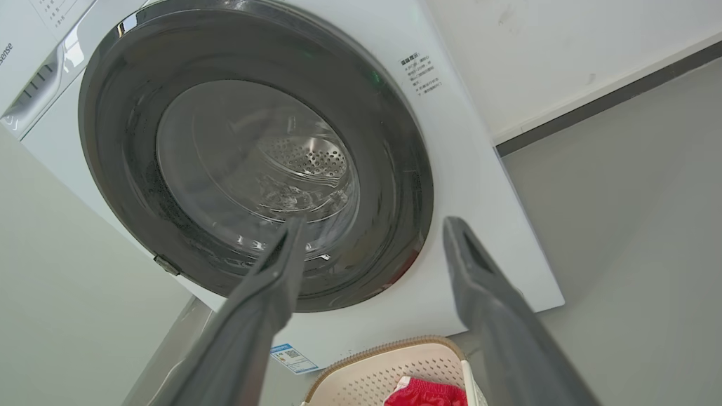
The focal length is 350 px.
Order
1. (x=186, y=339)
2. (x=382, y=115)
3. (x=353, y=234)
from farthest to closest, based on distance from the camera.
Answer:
(x=186, y=339) → (x=353, y=234) → (x=382, y=115)

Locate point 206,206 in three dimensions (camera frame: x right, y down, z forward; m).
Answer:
(-0.261, 0.006, 0.590)

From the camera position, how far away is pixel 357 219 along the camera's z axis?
0.509m

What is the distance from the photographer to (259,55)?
37.2 cm

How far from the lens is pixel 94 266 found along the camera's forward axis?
1187mm

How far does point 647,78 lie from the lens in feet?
2.917

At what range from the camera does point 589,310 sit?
0.583 metres

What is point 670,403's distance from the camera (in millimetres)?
430

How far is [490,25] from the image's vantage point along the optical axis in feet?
2.857

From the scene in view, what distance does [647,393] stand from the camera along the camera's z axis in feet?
1.490

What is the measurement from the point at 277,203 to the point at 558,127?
2.775 ft

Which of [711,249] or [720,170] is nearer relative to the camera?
[711,249]

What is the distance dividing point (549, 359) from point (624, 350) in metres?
0.605

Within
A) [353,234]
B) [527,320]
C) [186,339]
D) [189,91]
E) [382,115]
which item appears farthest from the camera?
[186,339]

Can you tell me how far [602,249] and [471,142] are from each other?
1.407 feet

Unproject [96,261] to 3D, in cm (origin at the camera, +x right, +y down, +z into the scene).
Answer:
(-91.3, 20.3, 119.6)

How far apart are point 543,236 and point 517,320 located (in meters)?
0.777

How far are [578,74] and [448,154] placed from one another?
713 mm

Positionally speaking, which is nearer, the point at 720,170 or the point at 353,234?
the point at 353,234

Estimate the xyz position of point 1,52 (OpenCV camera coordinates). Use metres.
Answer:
(-0.475, -0.199, 0.447)

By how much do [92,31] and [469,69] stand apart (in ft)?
2.670

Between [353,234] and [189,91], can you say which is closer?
[189,91]

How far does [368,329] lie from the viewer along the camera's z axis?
0.677 m
